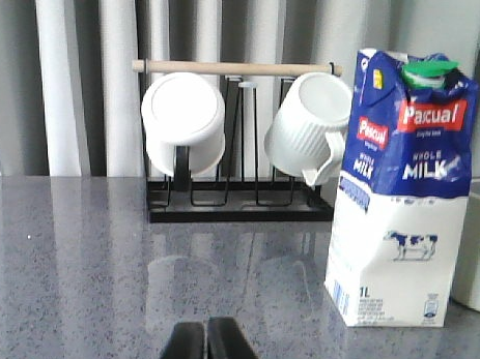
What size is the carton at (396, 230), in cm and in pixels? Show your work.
Real size ~ 17.1 cm
Opposite edges: (382, 325), (419, 88)
Apparent size = sqrt((419 - 382)**2 + (325 - 88)**2) = 240 px
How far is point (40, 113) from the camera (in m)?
0.75
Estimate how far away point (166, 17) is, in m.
0.65
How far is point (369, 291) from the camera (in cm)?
36.8
